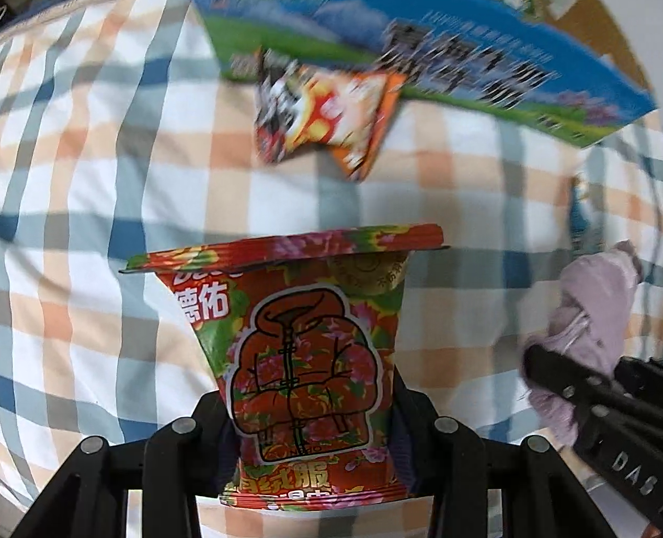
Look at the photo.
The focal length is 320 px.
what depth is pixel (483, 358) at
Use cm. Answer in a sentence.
The camera sees pixel (483, 358) at a depth of 20.9 centimetres.

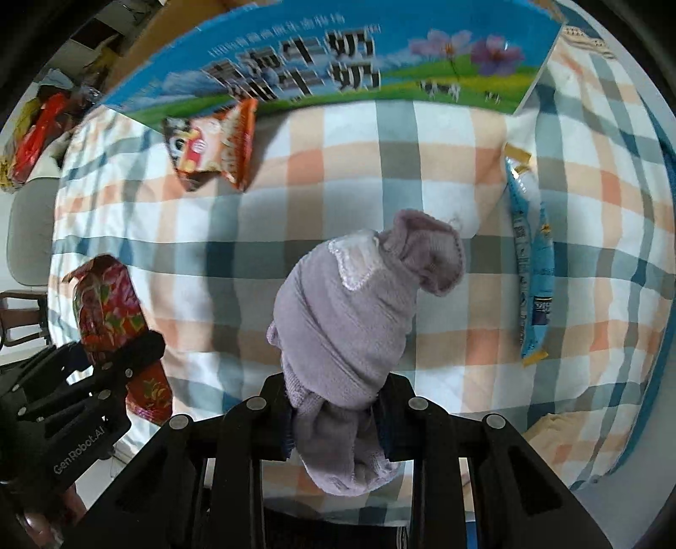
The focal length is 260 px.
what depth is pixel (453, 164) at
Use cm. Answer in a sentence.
The camera sees pixel (453, 164) at a depth of 15.7 centimetres.

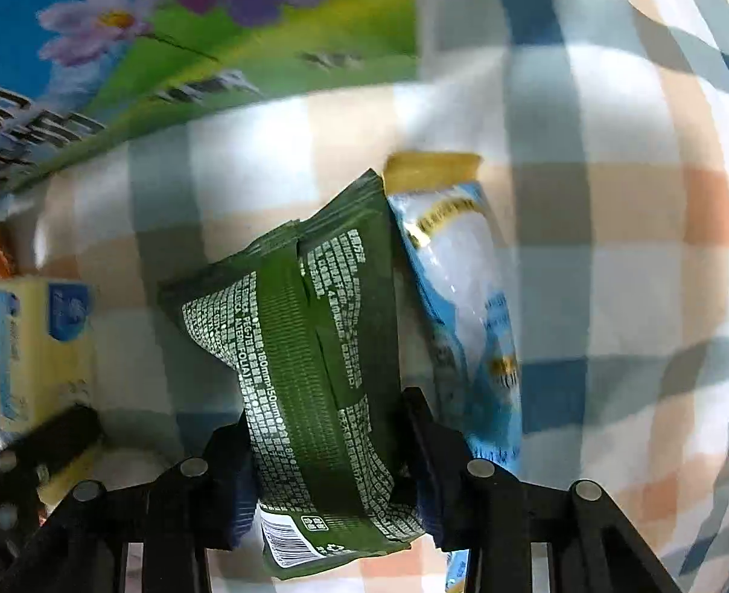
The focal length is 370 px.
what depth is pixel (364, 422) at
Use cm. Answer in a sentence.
The camera sees pixel (364, 422) at a depth of 8.2 centimetres.

